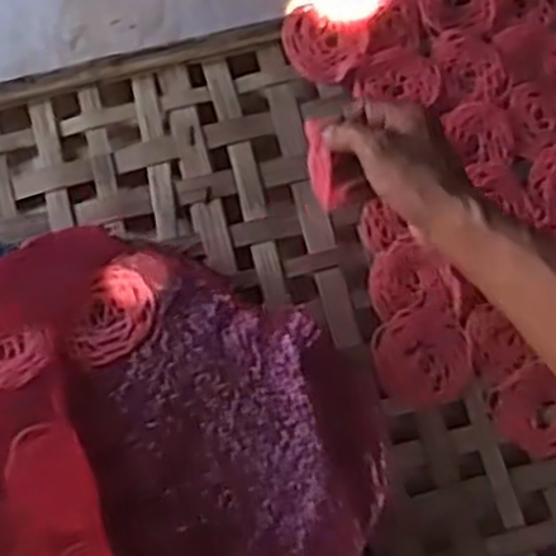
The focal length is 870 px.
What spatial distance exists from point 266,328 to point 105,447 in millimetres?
150

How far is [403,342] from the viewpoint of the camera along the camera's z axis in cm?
70.2

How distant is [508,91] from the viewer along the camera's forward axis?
752 mm

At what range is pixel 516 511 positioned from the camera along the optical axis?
0.674 meters

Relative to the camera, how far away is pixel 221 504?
638 mm

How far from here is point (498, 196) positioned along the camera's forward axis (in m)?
0.730

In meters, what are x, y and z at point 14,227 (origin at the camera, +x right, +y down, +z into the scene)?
(-0.221, -0.043, 0.720)

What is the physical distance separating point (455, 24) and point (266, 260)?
26.9cm

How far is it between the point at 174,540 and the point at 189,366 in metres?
0.128

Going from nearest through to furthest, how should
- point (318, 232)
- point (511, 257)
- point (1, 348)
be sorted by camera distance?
point (511, 257)
point (1, 348)
point (318, 232)

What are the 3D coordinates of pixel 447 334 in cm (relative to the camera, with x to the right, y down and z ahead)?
(13.7, 4.6, 70.8)

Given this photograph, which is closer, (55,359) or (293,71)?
(55,359)

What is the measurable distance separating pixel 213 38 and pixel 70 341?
0.292 m

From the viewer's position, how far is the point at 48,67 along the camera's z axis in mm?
764

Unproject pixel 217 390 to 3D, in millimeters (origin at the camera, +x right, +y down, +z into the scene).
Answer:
(-46, 86, 661)

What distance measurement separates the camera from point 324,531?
0.614 metres

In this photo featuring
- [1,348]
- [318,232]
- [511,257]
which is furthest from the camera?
[318,232]

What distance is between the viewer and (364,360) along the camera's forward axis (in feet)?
2.307

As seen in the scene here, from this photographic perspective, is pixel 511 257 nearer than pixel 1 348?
Yes

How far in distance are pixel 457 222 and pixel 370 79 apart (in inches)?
10.03

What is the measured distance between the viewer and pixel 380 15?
0.754 m

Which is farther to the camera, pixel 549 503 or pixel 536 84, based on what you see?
pixel 536 84

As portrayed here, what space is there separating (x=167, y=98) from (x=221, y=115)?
4.9cm
